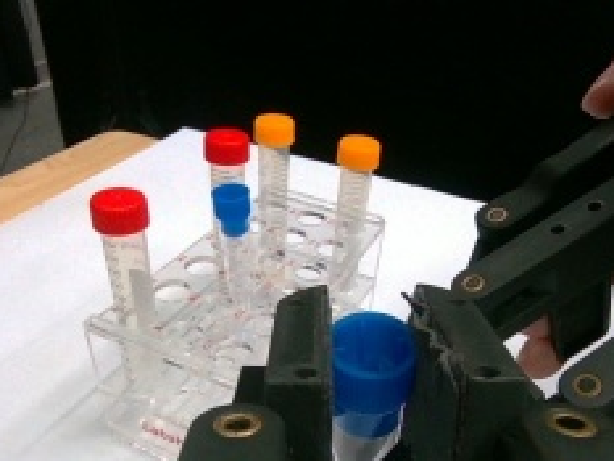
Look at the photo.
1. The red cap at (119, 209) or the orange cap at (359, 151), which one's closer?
The red cap.
